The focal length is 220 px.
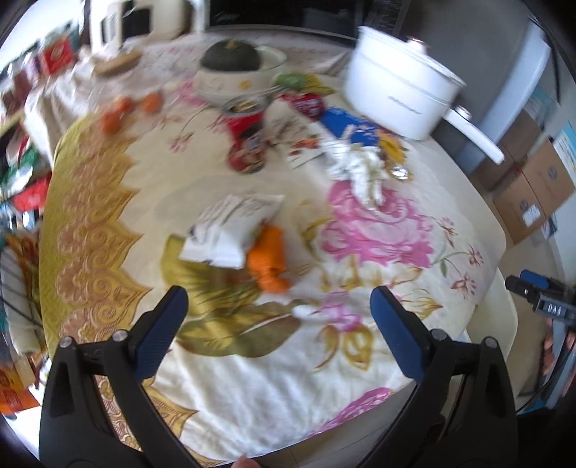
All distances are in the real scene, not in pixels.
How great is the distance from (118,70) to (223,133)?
0.19 m

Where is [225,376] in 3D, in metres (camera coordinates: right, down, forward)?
(-0.044, 0.126, 0.152)

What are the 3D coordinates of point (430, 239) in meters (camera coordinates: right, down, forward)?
(0.207, 0.017, 0.249)

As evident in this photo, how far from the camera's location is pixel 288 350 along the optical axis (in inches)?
6.73

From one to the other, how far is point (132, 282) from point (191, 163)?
161 millimetres

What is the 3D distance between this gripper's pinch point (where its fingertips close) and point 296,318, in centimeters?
7.5

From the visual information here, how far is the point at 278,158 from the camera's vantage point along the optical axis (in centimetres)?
28.3

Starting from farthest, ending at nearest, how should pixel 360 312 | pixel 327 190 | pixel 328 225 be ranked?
pixel 327 190
pixel 328 225
pixel 360 312

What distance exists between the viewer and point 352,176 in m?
0.24

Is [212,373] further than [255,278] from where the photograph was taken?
No

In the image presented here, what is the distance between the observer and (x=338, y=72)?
18.36 inches

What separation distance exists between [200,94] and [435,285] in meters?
0.45

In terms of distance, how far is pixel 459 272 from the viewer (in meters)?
0.23

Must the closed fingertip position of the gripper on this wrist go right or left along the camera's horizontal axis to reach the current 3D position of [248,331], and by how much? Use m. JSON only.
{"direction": "left", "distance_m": 0.026}

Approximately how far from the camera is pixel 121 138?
26.8 cm

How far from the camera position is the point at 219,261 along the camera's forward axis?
0.566ft

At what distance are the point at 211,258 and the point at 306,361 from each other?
0.401ft

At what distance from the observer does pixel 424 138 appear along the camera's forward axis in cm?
36.9

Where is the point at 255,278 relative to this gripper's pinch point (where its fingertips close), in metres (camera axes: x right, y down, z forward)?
(-0.021, 0.013, 0.070)

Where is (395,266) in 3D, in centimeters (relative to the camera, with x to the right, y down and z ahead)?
(13.1, 4.4, 22.2)

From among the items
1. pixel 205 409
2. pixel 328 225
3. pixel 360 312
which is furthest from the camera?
pixel 328 225

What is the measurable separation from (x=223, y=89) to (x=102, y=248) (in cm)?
27.6

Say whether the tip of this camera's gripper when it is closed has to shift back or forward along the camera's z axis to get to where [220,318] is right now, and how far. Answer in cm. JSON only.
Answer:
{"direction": "forward", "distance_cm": 4.6}

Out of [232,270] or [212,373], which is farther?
[232,270]

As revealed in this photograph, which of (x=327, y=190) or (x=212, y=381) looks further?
(x=327, y=190)

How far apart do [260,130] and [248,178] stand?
0.06 m

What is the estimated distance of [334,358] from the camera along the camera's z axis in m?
0.17
